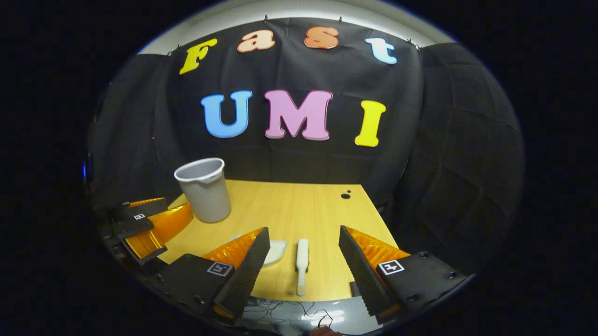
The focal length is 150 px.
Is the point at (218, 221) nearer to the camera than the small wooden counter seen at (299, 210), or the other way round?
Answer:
The point at (218, 221).
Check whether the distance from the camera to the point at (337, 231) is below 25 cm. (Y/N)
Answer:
N.
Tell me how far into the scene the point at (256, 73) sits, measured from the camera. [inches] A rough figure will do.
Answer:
About 24 in.
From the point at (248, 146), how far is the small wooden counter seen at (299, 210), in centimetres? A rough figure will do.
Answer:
About 49 cm.
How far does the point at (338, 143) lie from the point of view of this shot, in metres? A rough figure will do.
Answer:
About 0.81 m.
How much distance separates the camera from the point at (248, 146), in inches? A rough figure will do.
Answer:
About 32 in.
